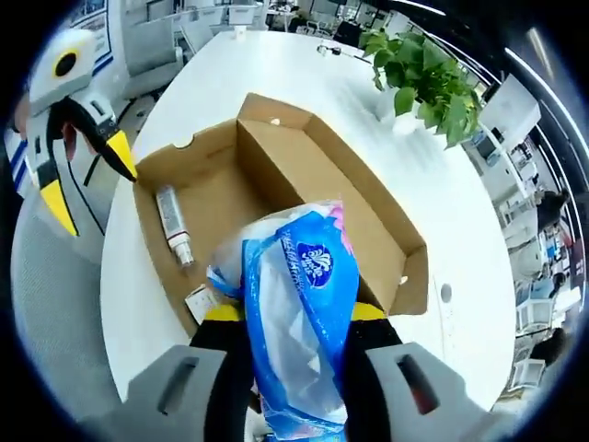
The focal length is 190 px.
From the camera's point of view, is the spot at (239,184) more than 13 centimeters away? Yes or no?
yes
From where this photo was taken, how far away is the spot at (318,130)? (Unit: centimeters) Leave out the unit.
31.6
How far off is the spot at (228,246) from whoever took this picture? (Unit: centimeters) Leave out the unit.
10.4
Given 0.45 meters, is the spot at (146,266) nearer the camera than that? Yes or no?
yes
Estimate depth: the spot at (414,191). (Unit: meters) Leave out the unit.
0.365
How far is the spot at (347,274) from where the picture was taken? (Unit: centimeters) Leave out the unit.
8.1
